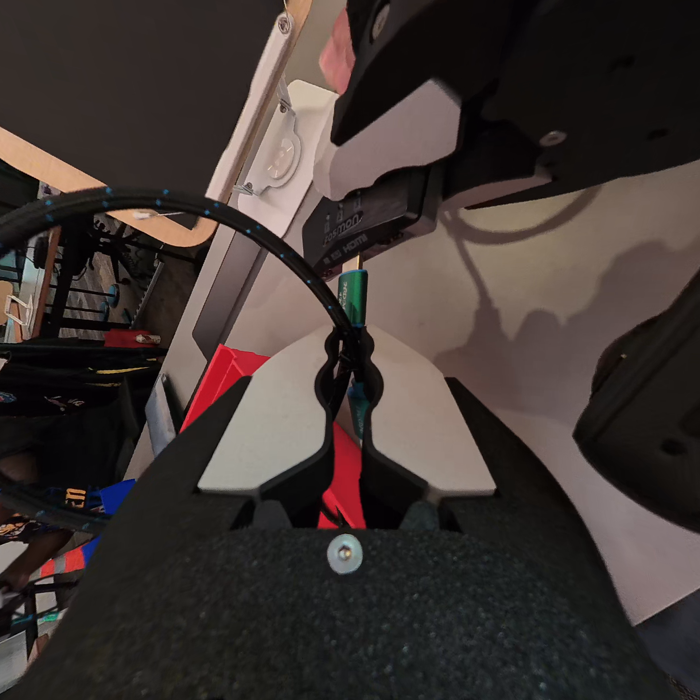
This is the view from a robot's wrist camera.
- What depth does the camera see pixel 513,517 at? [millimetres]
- 58 mm
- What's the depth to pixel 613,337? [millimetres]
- 233 mm
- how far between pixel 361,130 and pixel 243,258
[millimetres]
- 501 mm
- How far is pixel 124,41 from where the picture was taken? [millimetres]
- 282 mm
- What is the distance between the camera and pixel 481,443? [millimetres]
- 73 mm
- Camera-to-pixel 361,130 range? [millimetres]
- 90 mm
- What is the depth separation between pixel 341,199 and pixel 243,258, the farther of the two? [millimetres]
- 401 mm
